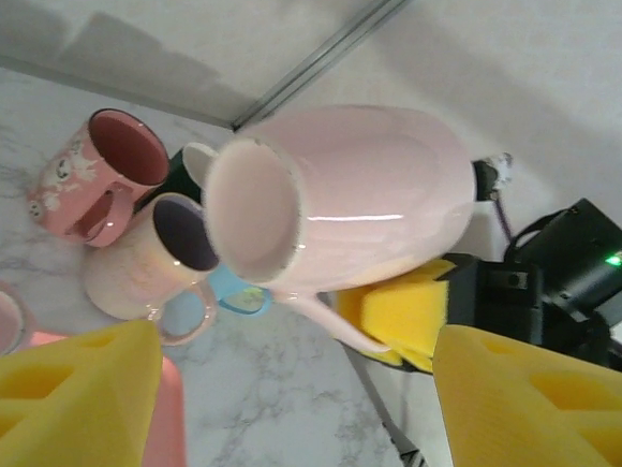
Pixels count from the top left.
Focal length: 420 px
Suppose a bug flipped the camera feed horizontally. Would the pink mug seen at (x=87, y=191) then show up to the left or right of the thin pink handle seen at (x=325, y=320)?
Answer:
right
Which of the thin pink handle or the pink mug leaves more empty space between itself and the top of the image?
Answer:
the thin pink handle
If a horizontal line sweeps up the photo from its bottom edge, which would it touch first, the thin pink handle or the pink mug?
Answer:
the thin pink handle
In a re-render with exponential distance fog, which would show weaker contrast, the thin pink handle or the pink mug?
Answer:
the pink mug
The pink mug would linger in the frame longest under a pan in which direction, left or right?
Answer:
left
Between the pink tray seen at (x=165, y=446) and the image centre, which has the larger pixel x-coordinate, the centre or the object?
Answer:
the centre
